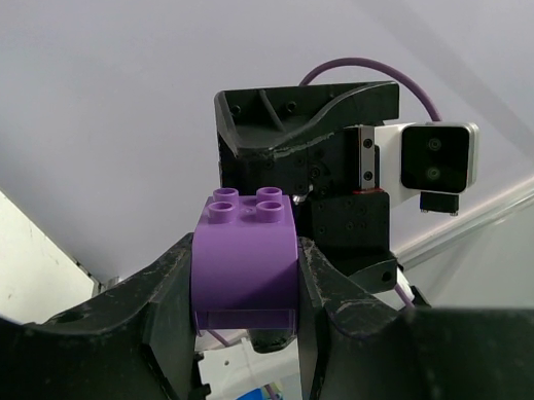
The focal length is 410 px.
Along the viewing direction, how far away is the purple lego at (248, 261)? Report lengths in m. About 0.120 m
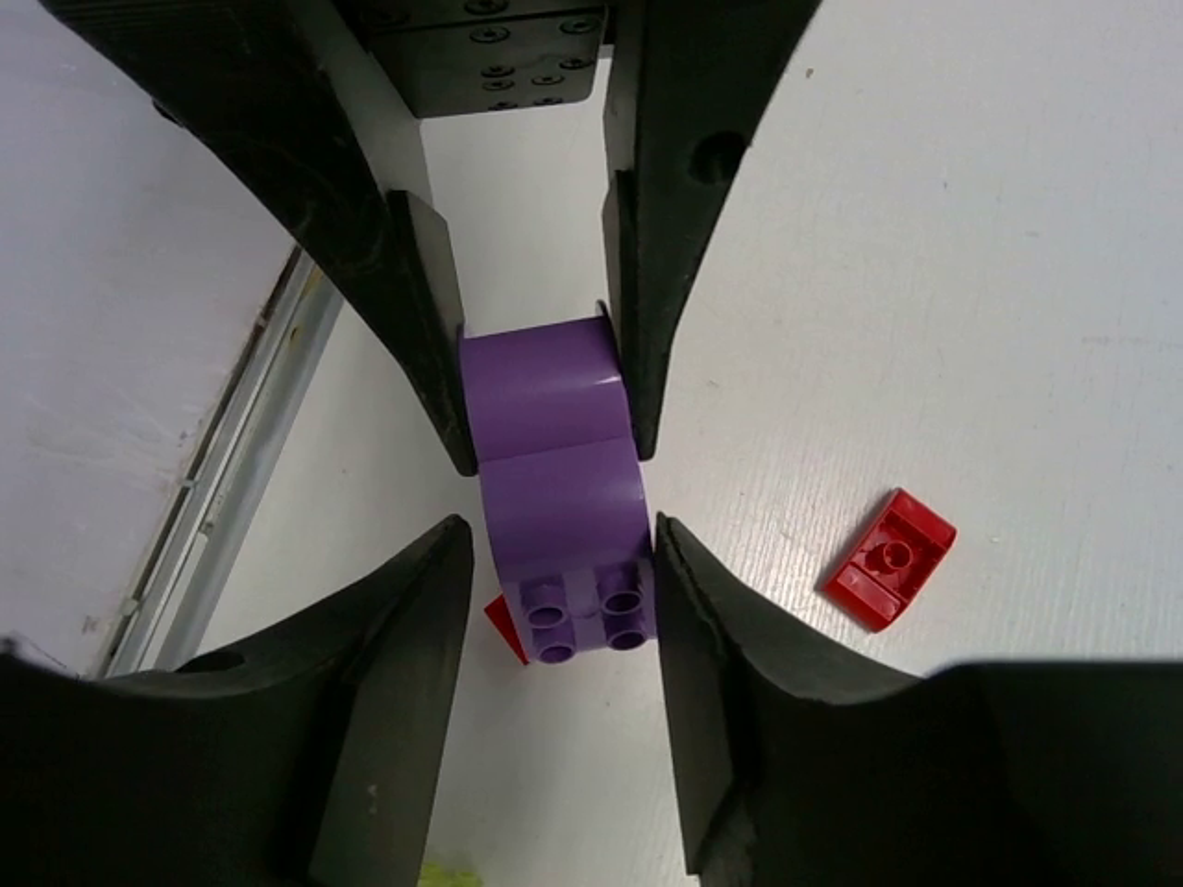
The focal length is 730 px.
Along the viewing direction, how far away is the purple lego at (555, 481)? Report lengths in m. About 0.145 m
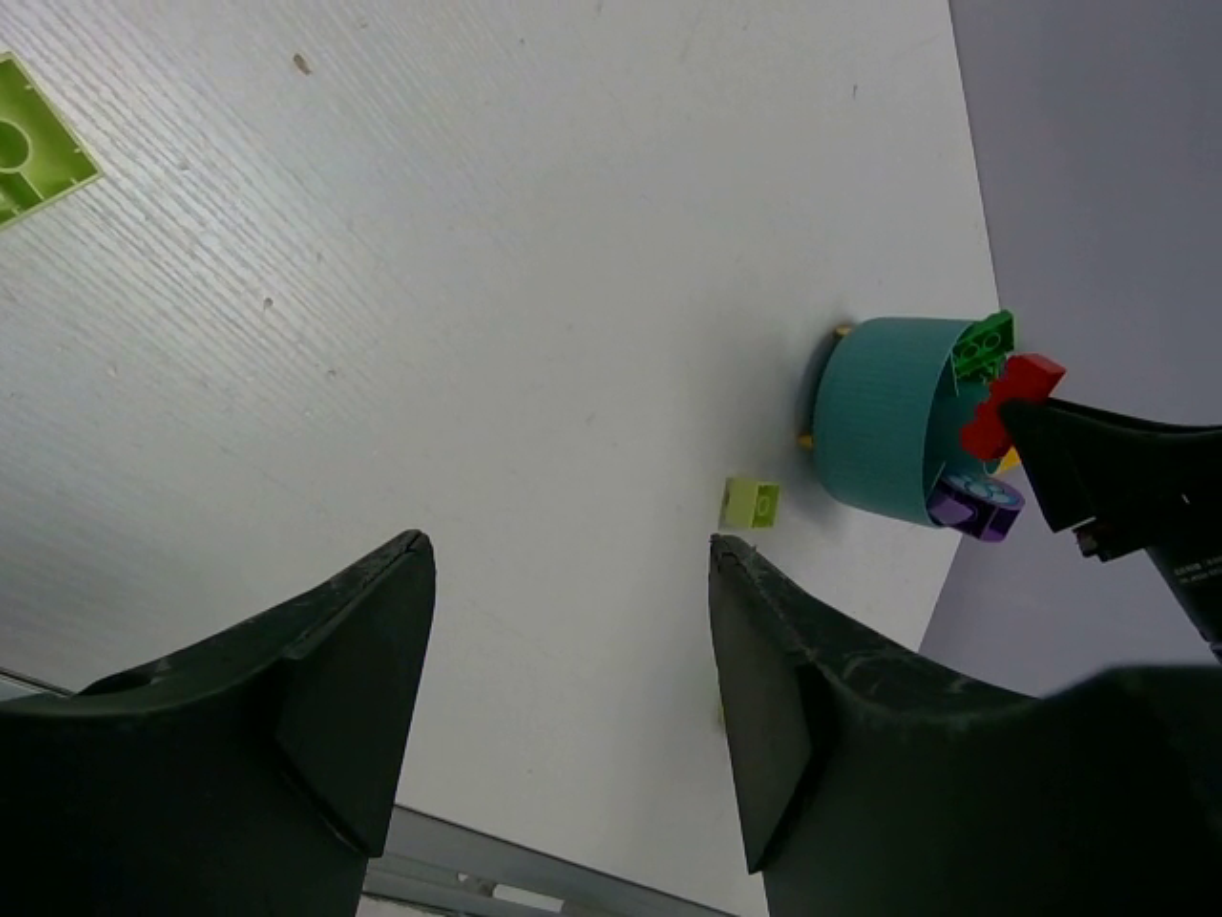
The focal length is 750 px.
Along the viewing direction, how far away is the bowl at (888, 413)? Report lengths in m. About 0.490 m
